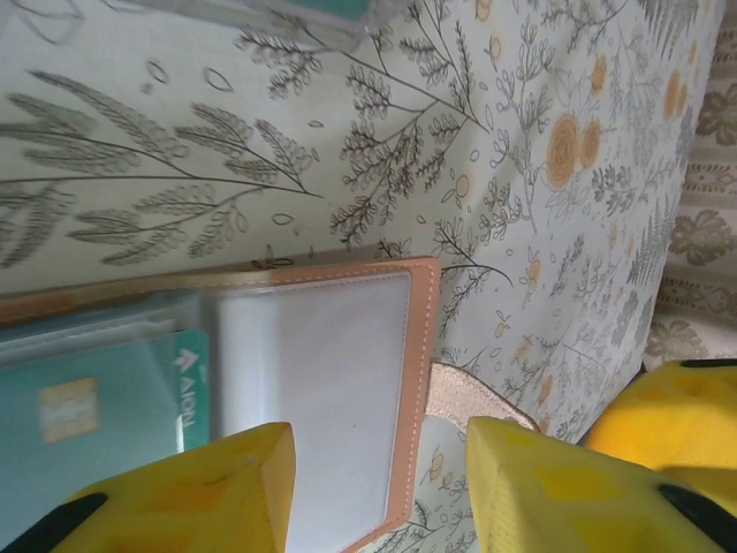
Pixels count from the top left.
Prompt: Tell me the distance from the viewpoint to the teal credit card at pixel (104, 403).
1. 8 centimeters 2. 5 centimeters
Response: 1

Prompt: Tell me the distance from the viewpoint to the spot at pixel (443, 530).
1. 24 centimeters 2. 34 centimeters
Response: 1

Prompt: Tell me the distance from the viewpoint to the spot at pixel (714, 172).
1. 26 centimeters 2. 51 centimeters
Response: 2

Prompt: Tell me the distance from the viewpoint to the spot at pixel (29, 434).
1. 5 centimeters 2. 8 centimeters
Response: 2

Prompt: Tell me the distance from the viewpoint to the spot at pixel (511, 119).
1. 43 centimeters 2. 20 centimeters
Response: 2

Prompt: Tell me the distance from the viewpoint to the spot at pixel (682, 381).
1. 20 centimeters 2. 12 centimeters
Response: 2

